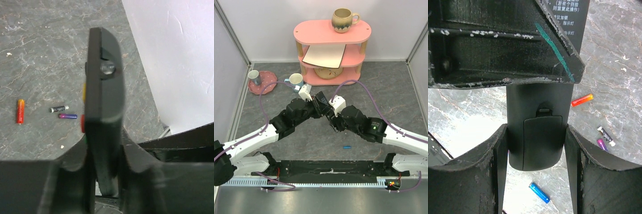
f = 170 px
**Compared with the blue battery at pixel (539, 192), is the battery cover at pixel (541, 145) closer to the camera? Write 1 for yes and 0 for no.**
1

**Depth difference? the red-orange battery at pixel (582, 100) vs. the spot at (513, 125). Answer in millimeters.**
199

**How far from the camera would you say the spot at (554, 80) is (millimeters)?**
96

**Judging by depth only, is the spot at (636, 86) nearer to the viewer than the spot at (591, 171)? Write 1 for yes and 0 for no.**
0

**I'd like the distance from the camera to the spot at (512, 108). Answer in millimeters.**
119

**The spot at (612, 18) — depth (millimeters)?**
352

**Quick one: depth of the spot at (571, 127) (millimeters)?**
136

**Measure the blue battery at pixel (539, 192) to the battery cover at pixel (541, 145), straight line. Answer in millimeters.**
215

